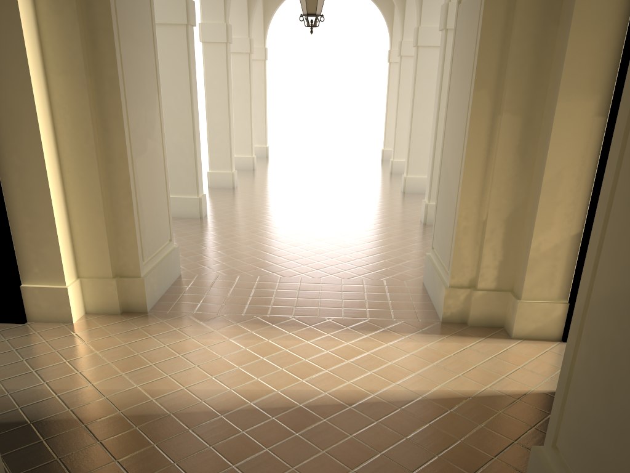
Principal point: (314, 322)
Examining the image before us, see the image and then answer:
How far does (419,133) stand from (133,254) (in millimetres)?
10108

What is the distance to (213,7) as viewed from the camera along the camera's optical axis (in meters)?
13.1

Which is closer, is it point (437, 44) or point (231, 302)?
point (231, 302)

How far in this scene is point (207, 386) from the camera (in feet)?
16.0

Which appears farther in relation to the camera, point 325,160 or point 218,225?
point 325,160

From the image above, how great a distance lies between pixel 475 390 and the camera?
16.1 ft

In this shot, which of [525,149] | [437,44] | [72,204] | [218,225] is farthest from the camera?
[437,44]

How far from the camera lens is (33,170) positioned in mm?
5505

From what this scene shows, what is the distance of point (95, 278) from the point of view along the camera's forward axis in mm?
6243

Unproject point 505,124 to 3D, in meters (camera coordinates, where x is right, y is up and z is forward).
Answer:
(1.92, 2.00, 5.44)

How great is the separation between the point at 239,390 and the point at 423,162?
11289mm

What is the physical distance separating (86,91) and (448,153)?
4.08 metres

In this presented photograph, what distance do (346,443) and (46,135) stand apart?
4.31 meters

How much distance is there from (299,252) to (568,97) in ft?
15.8

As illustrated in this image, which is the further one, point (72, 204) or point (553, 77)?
point (72, 204)

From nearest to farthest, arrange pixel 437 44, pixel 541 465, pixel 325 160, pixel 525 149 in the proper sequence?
1. pixel 541 465
2. pixel 525 149
3. pixel 437 44
4. pixel 325 160

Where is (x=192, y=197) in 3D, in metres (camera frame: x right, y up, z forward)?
(-2.52, 2.58, 11.12)

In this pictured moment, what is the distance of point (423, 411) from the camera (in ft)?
15.0

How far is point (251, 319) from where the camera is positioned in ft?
20.8

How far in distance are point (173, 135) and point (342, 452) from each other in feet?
28.5

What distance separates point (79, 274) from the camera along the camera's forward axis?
20.5 ft

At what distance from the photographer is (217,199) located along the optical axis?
13267 millimetres

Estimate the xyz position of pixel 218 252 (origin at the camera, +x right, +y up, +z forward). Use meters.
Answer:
(-1.59, 1.16, 8.93)
